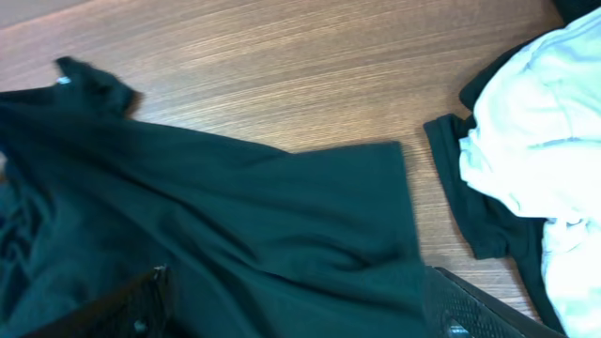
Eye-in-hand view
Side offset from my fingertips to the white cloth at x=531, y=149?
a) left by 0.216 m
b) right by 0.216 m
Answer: b
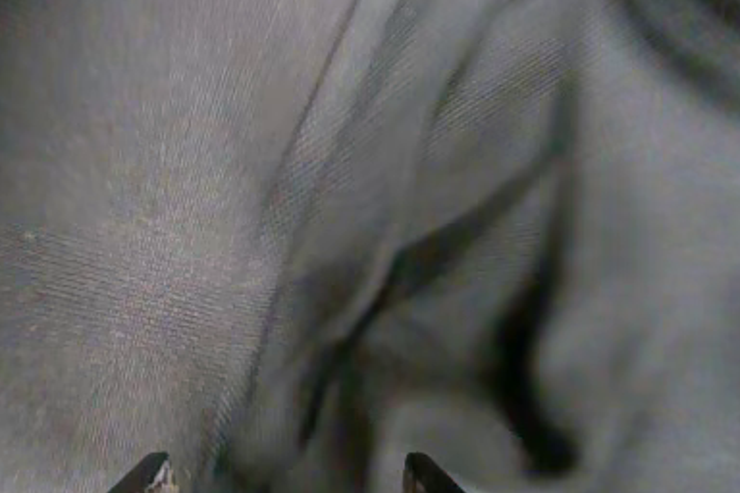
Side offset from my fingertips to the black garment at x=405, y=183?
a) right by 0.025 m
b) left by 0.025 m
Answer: a
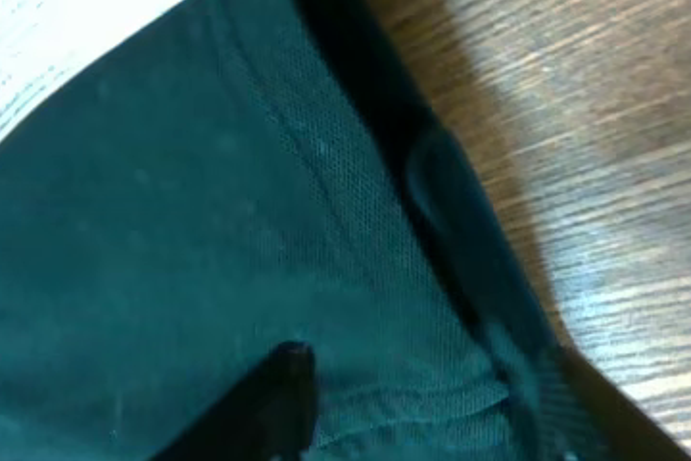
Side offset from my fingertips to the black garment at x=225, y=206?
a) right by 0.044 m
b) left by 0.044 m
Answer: b
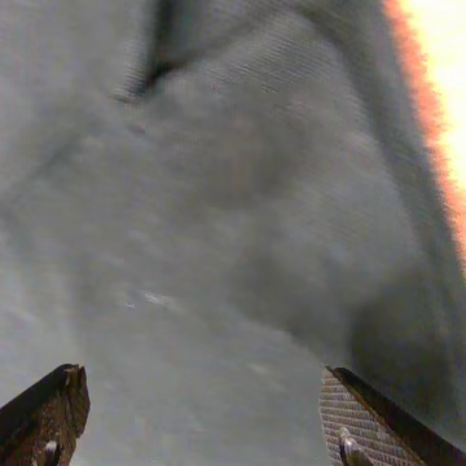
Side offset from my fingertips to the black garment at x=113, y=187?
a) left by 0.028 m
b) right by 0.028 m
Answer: a
